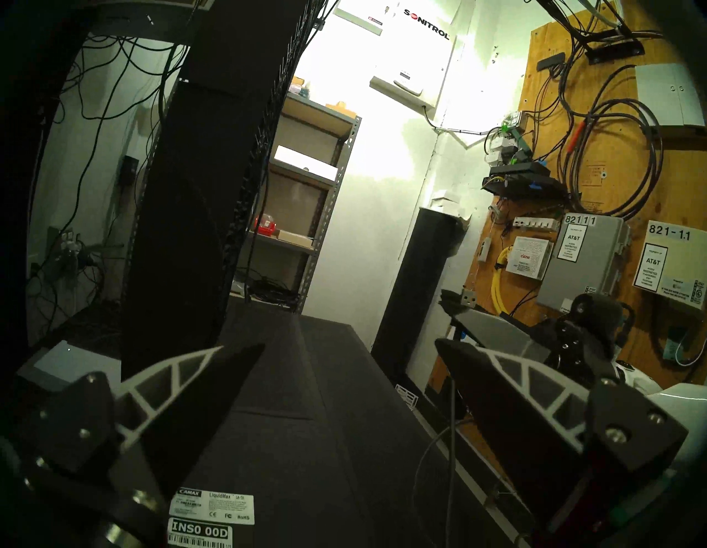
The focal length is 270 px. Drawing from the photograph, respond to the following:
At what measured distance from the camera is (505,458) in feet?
0.22

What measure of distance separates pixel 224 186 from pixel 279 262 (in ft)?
4.38

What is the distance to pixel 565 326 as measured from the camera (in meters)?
0.20

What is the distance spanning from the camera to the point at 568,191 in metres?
1.04

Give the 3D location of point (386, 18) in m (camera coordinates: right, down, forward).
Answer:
(0.228, -1.666, 1.499)

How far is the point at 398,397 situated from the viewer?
461mm

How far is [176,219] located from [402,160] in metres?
1.70

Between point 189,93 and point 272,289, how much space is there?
4.346ft

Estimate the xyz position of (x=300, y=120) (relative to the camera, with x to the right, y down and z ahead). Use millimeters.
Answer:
(-307, -916, 1552)

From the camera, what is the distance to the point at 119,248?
4.627ft

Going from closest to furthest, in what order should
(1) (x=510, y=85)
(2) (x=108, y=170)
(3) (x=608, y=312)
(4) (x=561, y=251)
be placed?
(3) (x=608, y=312) < (4) (x=561, y=251) < (2) (x=108, y=170) < (1) (x=510, y=85)

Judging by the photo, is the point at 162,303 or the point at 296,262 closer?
the point at 162,303

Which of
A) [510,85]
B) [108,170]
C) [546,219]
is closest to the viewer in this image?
[546,219]

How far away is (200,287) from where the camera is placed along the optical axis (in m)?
0.42

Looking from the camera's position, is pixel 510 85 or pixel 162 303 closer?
pixel 162 303

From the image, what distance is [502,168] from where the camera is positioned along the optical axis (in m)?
1.16

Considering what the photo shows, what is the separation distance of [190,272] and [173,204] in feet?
0.35

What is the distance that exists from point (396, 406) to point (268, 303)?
3.719ft

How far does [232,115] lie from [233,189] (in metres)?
0.11

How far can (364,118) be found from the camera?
1.68m

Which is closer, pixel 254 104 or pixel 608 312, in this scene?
pixel 608 312

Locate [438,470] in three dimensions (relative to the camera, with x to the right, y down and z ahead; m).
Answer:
(0.110, 0.252, 0.309)

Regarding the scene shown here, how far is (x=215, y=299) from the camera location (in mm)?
429
